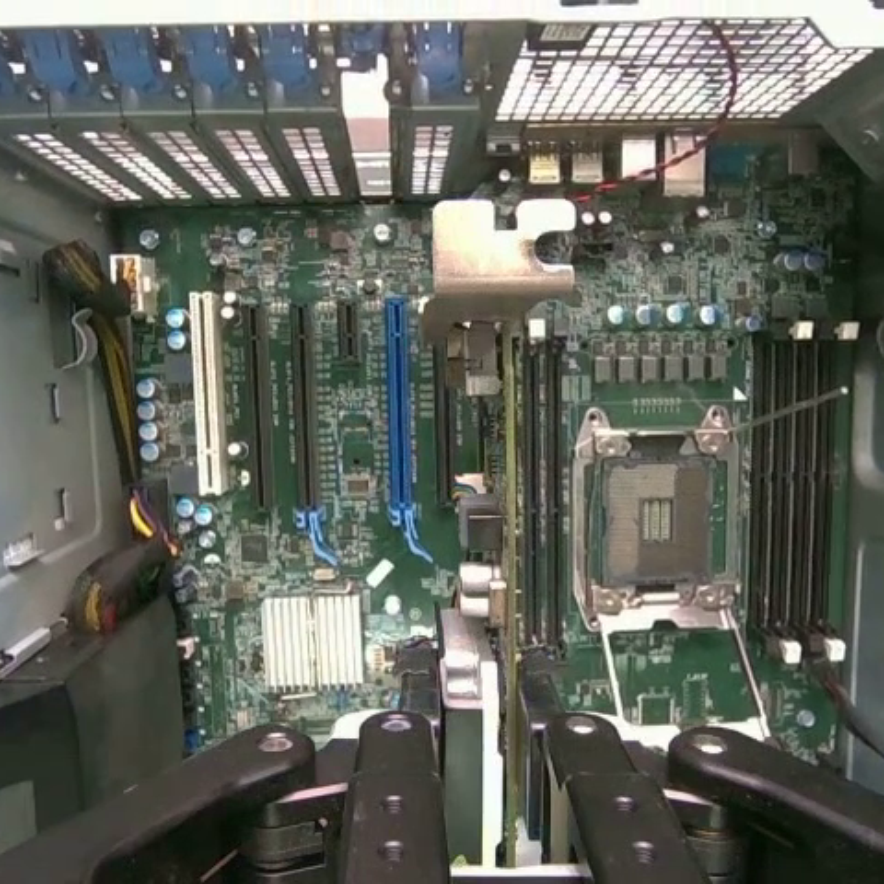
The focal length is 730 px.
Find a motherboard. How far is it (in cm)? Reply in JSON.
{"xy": [328, 452], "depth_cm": 32.2}
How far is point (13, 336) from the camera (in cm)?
23.3
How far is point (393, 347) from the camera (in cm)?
31.3
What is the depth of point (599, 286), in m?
0.319
